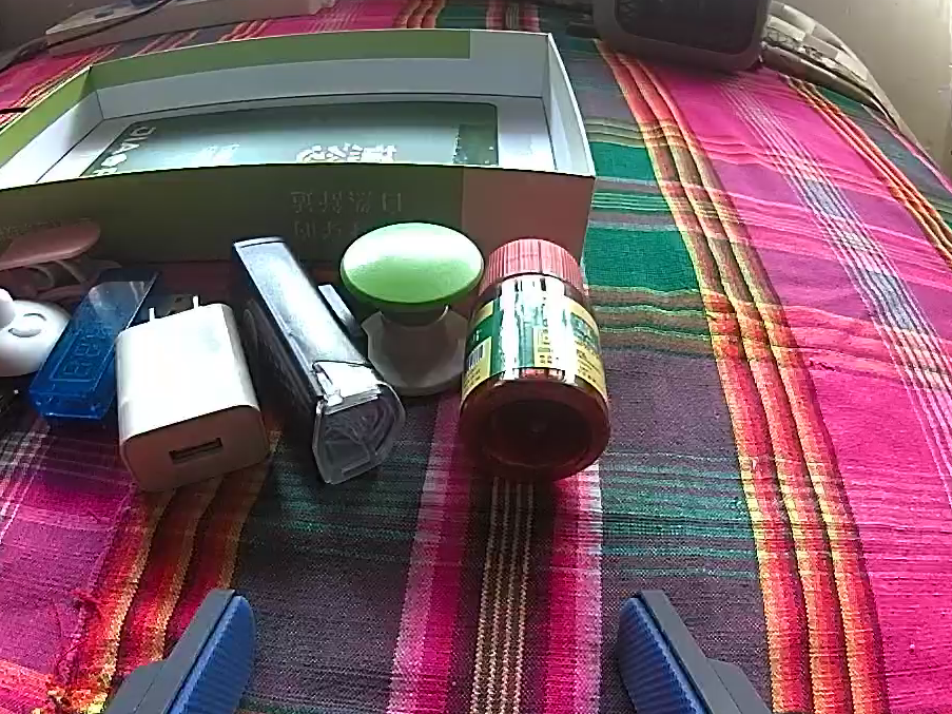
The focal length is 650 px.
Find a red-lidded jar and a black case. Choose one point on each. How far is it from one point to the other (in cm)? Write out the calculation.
Red-lidded jar: pixel (536, 373), depth ≈ 12.4 cm
Black case: pixel (305, 359), depth ≈ 13.2 cm
Difference across the image ≈ 4.6 cm
Depth difference = 13.2 - 12.4 = 0.8 cm
Straight-line distance = √(difference across the image² + depth difference²) = √(4.6² + 0.8²) = 4.7 cm
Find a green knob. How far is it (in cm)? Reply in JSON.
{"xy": [409, 278], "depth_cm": 14.5}
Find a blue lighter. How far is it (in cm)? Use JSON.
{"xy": [98, 347], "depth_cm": 15.7}
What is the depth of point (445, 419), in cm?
15.7
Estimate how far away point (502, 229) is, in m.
0.184
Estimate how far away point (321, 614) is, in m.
0.124
